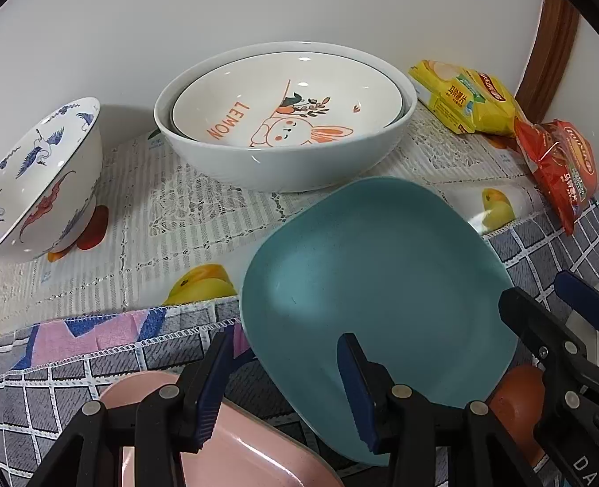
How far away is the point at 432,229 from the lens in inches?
6.31

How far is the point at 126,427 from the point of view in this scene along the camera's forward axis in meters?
0.053

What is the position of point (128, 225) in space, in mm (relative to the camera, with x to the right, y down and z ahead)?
(-139, -18, 192)

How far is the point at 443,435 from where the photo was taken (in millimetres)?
57

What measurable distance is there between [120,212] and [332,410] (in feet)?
0.732

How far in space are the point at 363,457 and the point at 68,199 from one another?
236 mm

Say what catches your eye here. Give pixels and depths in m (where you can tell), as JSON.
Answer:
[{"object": "white bowl", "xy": [289, 162], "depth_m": 0.137}, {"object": "lemon bowl", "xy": [284, 100], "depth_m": 0.251}, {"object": "crane bowl", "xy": [35, 180]}, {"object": "pink dish", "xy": [241, 485], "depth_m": 0.096}]

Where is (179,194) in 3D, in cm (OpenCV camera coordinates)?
(-9.8, -4.2, 20.6)

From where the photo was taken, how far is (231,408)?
96 millimetres

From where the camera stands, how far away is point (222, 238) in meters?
0.182

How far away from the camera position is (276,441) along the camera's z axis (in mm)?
90

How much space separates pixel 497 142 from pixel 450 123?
8.0 centimetres

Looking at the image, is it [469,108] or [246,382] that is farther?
[469,108]

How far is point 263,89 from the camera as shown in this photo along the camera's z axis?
24.6cm

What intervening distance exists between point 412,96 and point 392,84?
3.6 centimetres

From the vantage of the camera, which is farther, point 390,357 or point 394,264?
point 394,264

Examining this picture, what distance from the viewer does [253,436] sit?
92 mm

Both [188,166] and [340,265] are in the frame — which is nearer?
[340,265]
